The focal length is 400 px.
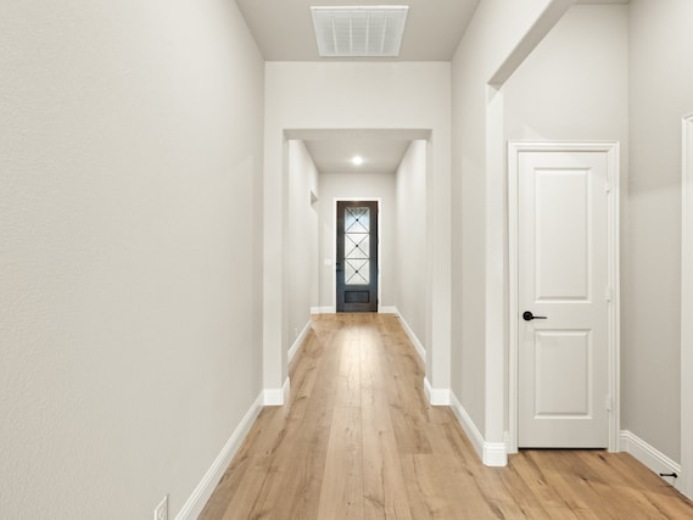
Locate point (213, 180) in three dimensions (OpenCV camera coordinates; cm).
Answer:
(-72, -43, 217)

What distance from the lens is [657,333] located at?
2335mm

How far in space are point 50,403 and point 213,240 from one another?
1.23 meters

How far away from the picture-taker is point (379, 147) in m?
6.13

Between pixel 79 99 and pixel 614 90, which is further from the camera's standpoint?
pixel 614 90

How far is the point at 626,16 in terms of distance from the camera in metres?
2.56

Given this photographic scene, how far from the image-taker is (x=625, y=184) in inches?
100

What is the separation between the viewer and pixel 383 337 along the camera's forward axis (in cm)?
596

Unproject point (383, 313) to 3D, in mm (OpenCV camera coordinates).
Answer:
(765, 1114, 8195)

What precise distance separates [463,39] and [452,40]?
0.11m

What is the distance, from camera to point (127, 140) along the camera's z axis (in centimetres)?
136

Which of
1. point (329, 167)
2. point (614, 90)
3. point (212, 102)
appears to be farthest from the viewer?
point (329, 167)

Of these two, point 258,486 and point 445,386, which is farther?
point 445,386

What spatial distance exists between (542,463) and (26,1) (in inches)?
122

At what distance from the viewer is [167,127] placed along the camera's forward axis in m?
1.64

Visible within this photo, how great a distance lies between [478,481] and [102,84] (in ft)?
8.32

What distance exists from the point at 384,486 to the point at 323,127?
105 inches

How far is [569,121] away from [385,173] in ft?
18.7

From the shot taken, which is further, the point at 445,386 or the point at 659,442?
the point at 445,386

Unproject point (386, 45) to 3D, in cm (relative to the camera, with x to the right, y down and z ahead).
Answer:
(32, -168, 309)

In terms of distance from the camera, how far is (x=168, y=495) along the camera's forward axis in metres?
1.67

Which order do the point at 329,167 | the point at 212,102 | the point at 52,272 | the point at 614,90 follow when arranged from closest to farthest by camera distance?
the point at 52,272
the point at 212,102
the point at 614,90
the point at 329,167

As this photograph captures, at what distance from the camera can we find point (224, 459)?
7.66ft
